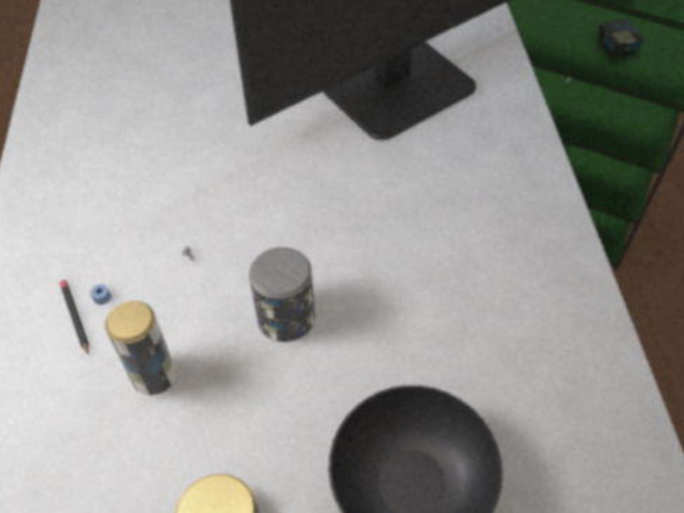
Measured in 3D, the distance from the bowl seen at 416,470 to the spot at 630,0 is 110.4 cm.
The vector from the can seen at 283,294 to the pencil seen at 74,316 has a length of 29.0 cm.
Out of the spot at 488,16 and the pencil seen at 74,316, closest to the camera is the pencil seen at 74,316.
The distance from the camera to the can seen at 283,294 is 86.2 cm.
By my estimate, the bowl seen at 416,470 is 84.7 cm from the camera.
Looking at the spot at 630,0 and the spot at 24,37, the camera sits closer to the spot at 630,0.
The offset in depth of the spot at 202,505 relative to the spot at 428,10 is -33.3 cm.
